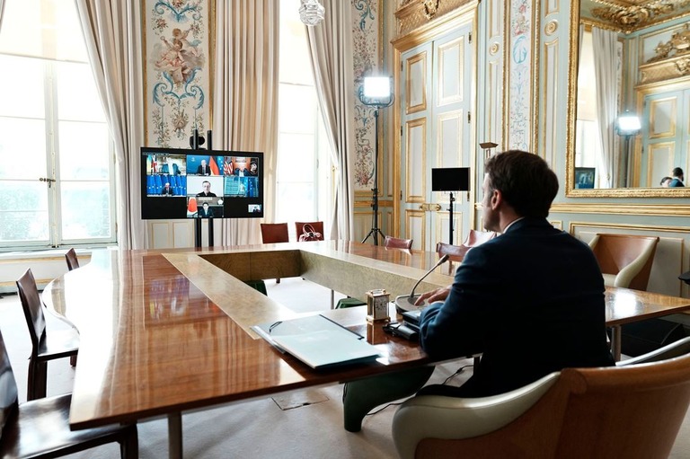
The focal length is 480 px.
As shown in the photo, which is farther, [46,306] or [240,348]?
[46,306]

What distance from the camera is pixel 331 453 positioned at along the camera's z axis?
2.00 metres

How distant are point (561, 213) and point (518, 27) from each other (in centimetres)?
191

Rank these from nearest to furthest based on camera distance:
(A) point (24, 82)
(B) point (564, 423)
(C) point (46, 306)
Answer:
(B) point (564, 423) < (C) point (46, 306) < (A) point (24, 82)

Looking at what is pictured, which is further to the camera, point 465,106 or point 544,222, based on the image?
point 465,106

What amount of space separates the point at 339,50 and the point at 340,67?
0.75 feet

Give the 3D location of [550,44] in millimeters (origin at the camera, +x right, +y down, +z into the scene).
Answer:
(1933, -1743, 4555)

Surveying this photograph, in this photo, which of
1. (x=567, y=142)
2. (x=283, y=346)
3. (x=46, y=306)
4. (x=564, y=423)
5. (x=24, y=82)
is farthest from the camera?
(x=24, y=82)

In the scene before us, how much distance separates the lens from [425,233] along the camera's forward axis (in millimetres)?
6230

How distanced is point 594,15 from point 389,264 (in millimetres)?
3254

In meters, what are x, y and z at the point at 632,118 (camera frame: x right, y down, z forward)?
(2.36, -0.92, 3.98)

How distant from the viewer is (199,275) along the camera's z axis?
242cm

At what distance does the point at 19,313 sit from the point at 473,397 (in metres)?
4.50

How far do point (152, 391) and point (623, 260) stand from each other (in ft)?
12.9

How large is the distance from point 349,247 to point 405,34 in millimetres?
3944

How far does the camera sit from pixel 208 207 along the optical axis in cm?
450

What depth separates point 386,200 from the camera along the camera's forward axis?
7012 mm

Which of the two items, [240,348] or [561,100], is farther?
[561,100]

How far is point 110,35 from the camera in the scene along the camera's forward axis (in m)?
5.29

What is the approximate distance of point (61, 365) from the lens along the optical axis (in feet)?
10.0

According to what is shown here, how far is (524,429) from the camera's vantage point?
968 mm

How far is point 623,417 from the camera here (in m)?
0.90

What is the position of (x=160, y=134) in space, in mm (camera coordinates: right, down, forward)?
(-2154, -1111, 5645)
